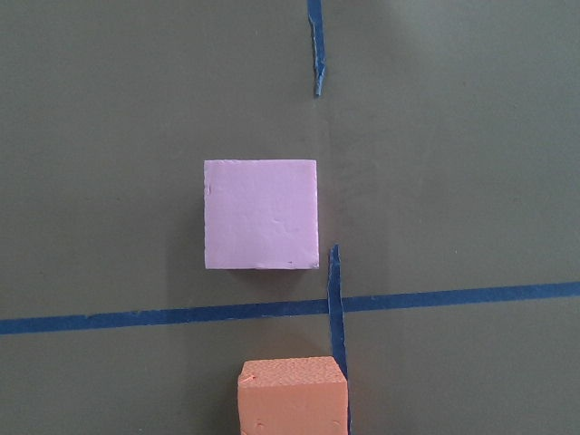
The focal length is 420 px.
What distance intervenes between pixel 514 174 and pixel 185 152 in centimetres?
23.5

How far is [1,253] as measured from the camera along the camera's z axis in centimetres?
28.5

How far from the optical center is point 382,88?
0.304 meters

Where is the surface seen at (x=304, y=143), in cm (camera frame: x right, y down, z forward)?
(1.1, -5.4, 29.9)

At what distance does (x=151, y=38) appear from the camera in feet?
0.984

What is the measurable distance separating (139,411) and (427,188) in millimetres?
250

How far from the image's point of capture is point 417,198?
11.76 inches

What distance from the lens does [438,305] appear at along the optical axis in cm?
29.3

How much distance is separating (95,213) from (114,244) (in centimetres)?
2.5

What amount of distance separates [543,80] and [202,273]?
0.284m

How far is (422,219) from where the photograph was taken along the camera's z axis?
0.298 metres

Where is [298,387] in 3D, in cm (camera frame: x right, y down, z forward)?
(0.5, 9.2, 23.0)

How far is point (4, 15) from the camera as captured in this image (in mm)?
298

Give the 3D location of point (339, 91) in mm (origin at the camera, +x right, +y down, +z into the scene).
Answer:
(35, -92, 302)

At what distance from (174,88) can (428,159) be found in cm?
18.7

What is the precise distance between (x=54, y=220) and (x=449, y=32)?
0.312 meters

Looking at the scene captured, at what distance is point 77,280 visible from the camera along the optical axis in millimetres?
285

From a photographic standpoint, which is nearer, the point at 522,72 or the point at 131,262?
the point at 131,262

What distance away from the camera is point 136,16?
0.300m
